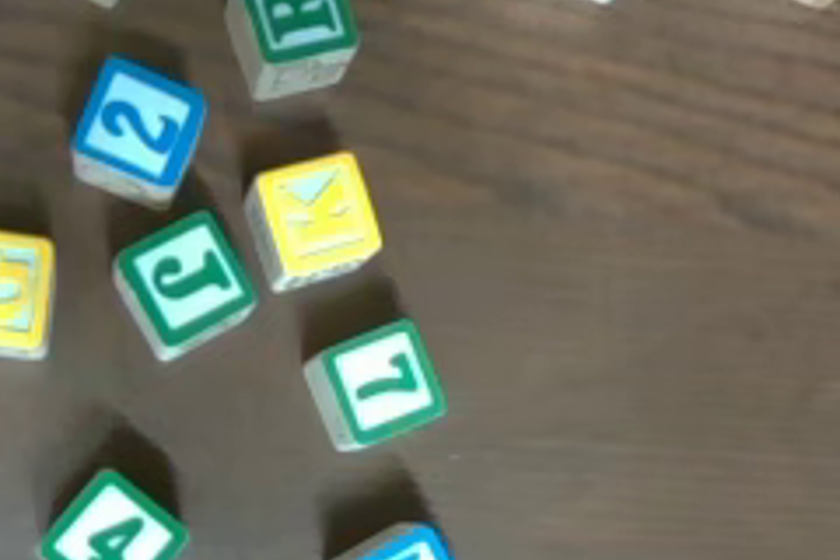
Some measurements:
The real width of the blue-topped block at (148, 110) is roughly 1.2 inches.
